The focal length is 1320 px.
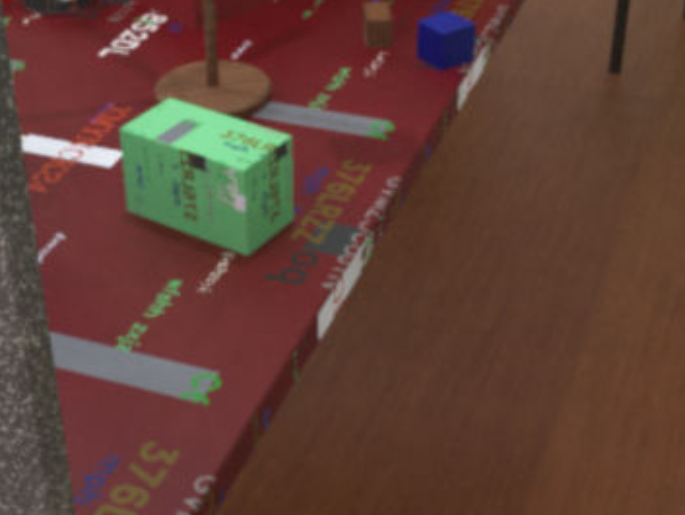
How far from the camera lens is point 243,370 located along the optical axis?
912mm

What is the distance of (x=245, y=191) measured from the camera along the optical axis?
99.6cm

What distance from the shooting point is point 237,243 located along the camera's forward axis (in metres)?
1.03

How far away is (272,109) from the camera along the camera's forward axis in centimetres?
123.4

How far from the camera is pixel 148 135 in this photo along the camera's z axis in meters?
1.03

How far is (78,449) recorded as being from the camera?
2.764 ft

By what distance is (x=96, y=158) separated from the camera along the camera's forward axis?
1.16 metres

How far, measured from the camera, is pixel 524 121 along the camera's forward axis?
2879mm

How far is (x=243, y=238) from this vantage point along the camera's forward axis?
102.1cm
